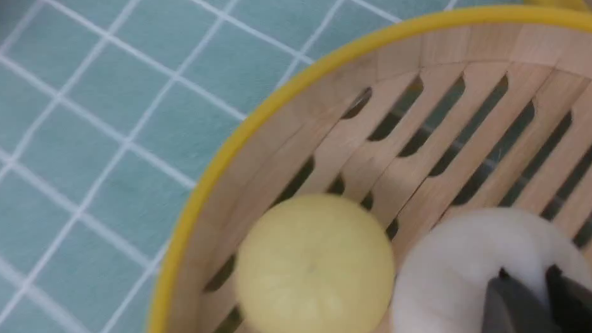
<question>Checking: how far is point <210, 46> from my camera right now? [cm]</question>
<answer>36.7 centimetres.</answer>
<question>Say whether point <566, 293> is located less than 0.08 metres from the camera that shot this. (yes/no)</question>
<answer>No.</answer>
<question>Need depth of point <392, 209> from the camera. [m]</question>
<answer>0.256 metres.</answer>
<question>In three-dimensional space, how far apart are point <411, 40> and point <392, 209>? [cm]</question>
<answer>7.3 centimetres.</answer>
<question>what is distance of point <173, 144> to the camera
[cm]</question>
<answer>35.0 centimetres.</answer>
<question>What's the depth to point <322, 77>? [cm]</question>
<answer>24.6 centimetres.</answer>
